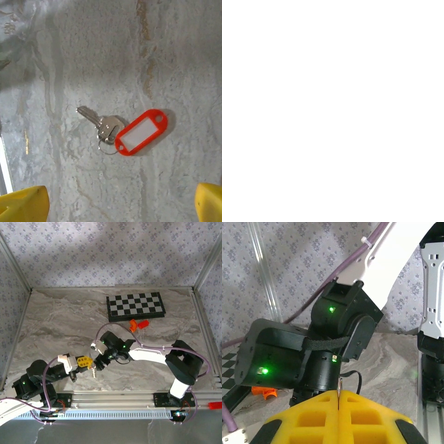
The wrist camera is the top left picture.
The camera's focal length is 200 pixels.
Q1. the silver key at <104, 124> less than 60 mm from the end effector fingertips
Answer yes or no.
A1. No

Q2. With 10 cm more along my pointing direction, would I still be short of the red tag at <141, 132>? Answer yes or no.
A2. No

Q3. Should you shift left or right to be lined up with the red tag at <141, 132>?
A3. right

